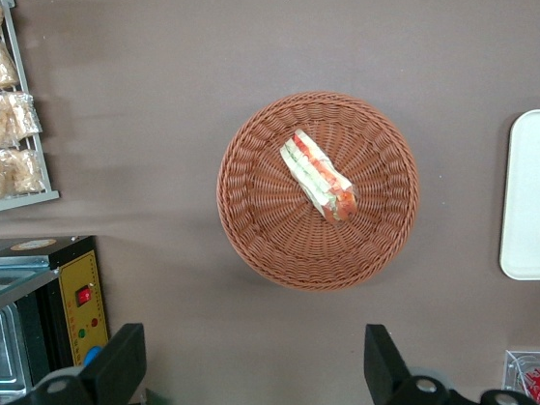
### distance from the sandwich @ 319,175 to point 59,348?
0.445 m

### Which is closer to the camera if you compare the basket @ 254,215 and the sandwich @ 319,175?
The sandwich

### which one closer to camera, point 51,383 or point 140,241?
Point 51,383

